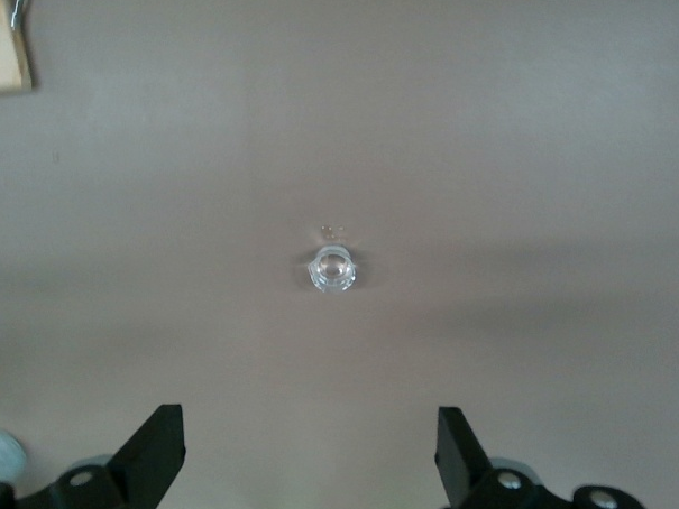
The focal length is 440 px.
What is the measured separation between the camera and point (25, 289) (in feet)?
1.80

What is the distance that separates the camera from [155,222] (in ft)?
1.74

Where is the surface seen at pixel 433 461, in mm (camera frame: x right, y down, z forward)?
(133, 292, 604)

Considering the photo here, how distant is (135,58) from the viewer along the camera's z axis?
19.21 inches

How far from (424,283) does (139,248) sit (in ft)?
1.17

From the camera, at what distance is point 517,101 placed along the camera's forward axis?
498mm

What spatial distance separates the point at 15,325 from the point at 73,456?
0.20 m

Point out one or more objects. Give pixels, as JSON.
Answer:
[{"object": "glass", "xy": [332, 269]}]

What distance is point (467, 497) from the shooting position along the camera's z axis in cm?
10.3

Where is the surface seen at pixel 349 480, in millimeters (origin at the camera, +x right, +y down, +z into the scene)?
(14, 322, 612)

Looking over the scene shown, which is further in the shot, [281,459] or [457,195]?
[281,459]

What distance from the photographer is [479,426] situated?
591mm

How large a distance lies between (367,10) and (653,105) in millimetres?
349

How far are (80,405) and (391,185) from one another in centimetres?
50.8

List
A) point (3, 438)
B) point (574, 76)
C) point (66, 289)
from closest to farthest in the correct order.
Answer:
point (574, 76) < point (66, 289) < point (3, 438)

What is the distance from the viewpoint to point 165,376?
1.887 ft

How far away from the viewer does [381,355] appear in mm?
569

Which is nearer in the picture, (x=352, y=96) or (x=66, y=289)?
(x=352, y=96)
